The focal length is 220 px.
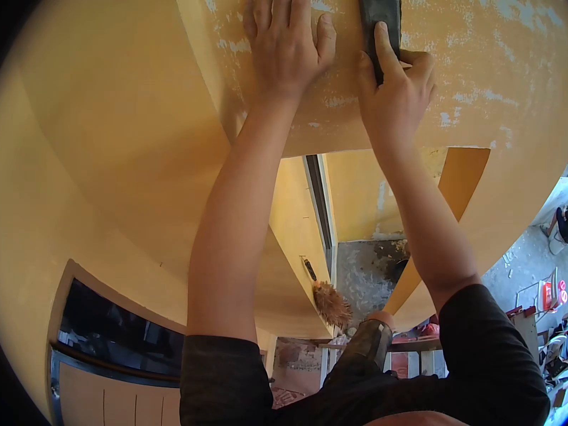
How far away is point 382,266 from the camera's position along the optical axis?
235.6 cm

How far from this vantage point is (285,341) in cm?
212.3

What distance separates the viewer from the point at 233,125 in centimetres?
27.5

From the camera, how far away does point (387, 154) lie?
0.22 m

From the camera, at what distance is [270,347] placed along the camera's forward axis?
1942 millimetres

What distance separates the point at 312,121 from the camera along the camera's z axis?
11.24 inches

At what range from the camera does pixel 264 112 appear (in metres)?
0.22

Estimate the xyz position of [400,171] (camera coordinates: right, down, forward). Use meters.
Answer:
(0.129, -0.046, 0.215)

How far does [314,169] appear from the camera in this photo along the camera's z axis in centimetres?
149.6

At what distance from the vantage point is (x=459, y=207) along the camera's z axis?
361 mm
